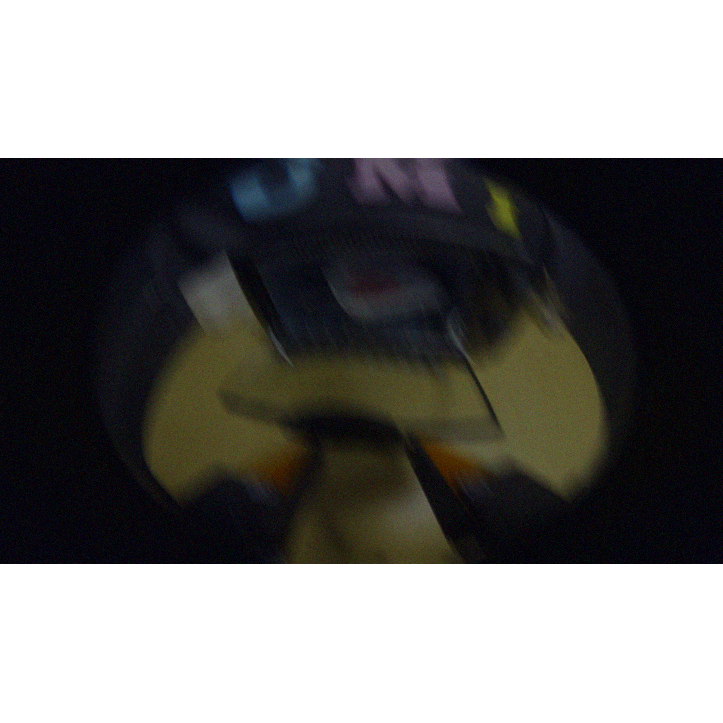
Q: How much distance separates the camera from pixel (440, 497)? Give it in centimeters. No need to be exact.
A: 7 centimeters
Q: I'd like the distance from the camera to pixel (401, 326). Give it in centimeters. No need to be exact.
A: 21 centimeters
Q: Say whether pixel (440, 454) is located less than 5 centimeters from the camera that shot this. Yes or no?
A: no
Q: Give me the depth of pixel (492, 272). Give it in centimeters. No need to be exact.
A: 12 centimeters
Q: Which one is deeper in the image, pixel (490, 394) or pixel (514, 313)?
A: pixel (490, 394)
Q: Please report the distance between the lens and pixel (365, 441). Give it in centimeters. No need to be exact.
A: 16 centimeters
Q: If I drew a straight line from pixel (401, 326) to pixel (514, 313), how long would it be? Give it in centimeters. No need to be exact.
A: 14 centimeters
